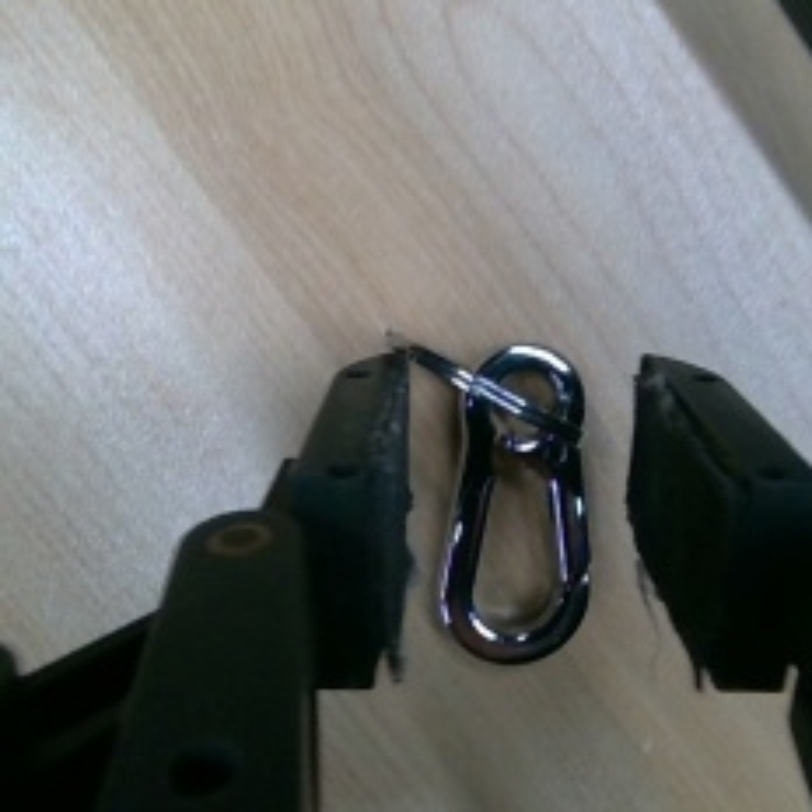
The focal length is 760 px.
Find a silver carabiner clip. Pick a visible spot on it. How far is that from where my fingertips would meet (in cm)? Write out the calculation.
Where the fingertips would meet: at (520, 435), depth ~ 11.2 cm
Silver carabiner clip: at (547, 449), depth ~ 11.8 cm
Forward = object depth - fingertip depth = 11.8 - 11.2 = 0.6 cm
Right of the fingertips ~ 0.5 cm
Down from the fingertips ~ 0.2 cm
Distance = sqrt(forward**2 + right**2 + down**2) = sqrt(0.6**2 + 0.5**2 + 0.2**2) = 0.8 cm
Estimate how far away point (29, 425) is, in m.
0.113
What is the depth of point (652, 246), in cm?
12.0
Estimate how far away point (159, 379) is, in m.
0.114
